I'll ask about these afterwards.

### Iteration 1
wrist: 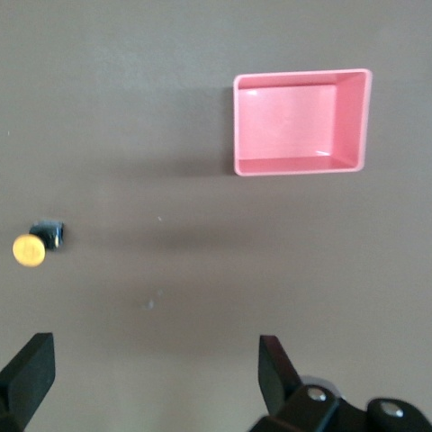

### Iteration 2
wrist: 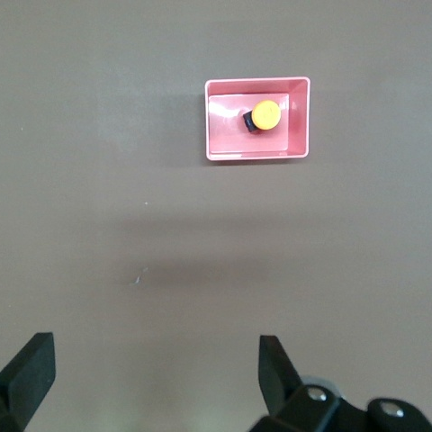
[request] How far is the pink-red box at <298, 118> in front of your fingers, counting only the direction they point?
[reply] 36.9 cm
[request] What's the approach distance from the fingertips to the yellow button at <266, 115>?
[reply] 32.7 cm
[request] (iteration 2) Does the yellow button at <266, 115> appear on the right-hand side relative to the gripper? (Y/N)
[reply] Y
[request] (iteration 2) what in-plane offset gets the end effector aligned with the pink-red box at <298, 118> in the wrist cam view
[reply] 18.5 cm to the right; 16.5 cm up
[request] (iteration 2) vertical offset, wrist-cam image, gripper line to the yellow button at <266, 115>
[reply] 16.1 cm up
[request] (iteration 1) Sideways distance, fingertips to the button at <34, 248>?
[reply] 16.8 cm to the left
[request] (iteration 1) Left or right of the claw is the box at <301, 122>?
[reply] right
